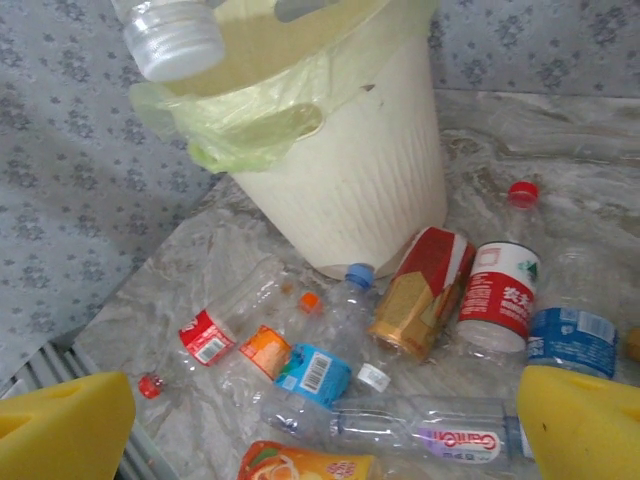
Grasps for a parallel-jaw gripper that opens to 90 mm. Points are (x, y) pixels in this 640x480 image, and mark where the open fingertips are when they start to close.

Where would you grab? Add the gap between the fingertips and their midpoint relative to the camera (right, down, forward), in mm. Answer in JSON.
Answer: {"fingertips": [[150, 409], [171, 373]], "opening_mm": 49, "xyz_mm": [-209, 197, 507]}

